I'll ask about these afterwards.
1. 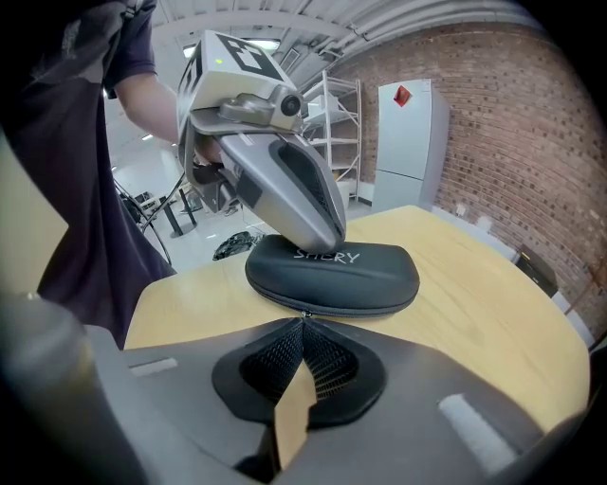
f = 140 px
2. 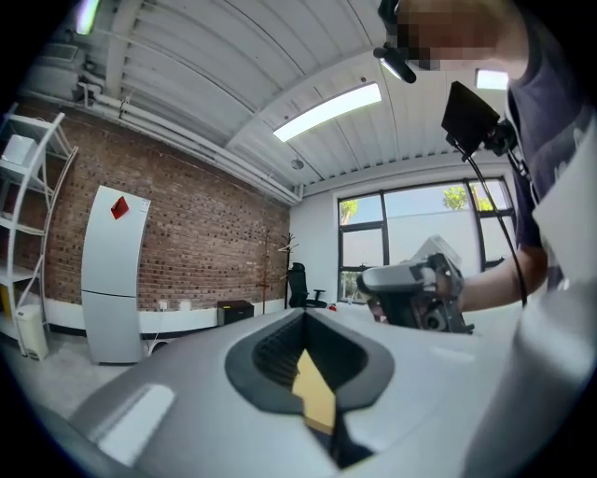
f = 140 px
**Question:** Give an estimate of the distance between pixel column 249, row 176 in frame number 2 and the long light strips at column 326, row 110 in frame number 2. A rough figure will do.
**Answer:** 60 inches

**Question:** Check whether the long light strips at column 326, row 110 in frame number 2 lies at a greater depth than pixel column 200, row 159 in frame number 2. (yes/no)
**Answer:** No

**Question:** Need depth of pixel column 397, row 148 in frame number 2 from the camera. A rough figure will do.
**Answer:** 68 inches

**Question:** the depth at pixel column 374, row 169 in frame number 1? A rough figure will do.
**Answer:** 75 inches

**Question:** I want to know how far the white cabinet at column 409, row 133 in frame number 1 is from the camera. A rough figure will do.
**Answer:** 32 inches

